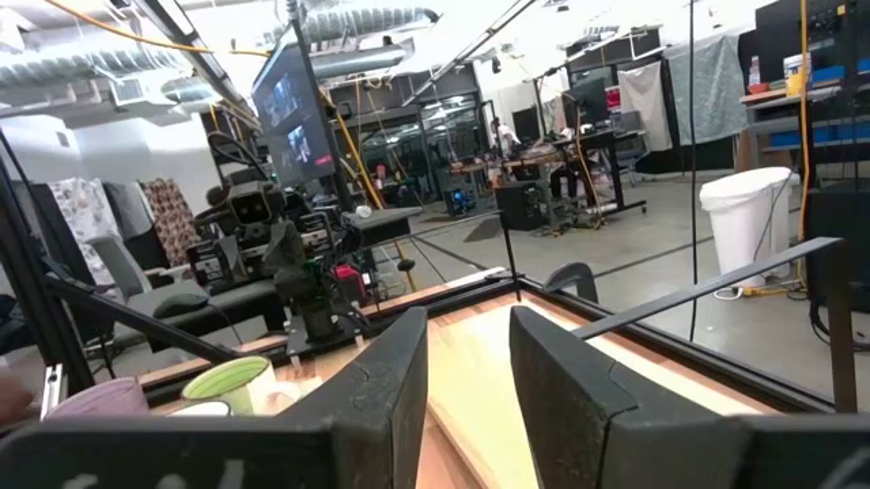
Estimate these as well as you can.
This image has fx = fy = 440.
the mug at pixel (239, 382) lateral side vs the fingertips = left
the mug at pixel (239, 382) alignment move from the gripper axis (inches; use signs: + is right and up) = [-8.3, -9.3]
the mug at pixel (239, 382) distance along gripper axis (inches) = 11.0
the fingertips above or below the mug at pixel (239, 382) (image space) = above
